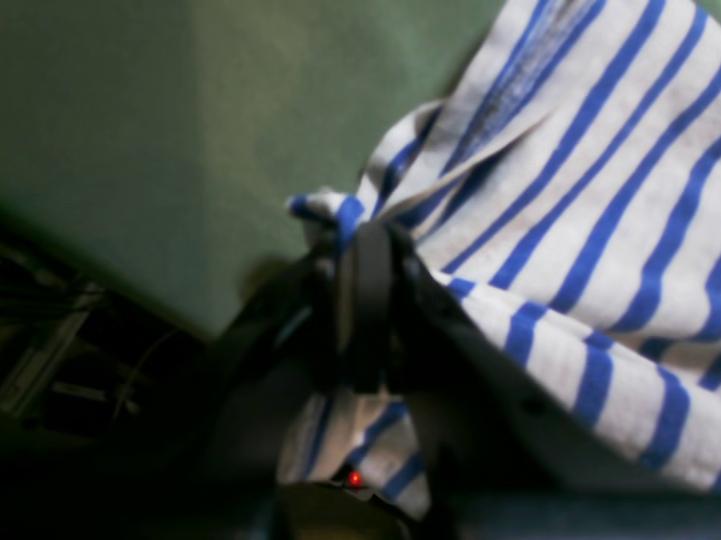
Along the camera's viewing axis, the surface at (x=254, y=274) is 5 inches out.
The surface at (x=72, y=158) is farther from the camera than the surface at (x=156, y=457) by 3 inches.
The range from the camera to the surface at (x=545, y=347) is 5 inches.
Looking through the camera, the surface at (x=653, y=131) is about 6 inches away.
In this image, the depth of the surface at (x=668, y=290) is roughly 6 inches.
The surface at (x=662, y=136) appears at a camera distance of 6 inches.
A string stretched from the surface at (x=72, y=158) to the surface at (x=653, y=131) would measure 8 inches.
